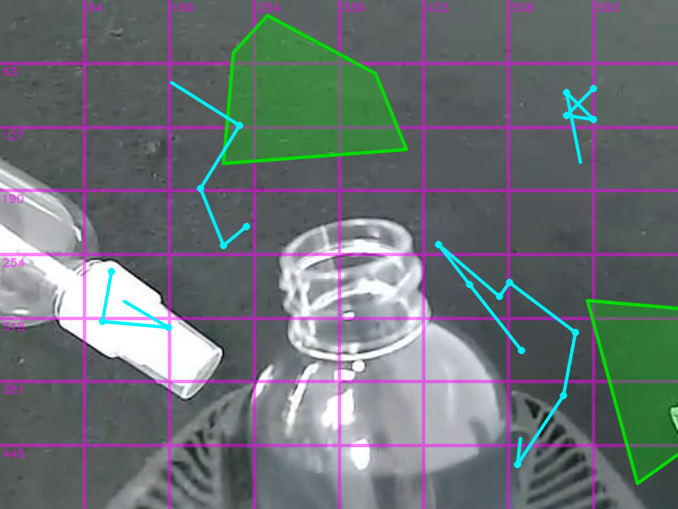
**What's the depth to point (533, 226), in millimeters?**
About 239 mm

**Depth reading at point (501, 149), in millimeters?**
About 255 mm

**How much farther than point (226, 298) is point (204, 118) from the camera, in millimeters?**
About 34 mm

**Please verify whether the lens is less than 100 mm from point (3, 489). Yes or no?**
No

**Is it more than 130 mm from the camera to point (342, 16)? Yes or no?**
Yes

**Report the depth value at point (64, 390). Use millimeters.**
About 208 mm

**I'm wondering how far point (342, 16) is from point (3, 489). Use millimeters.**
About 201 mm

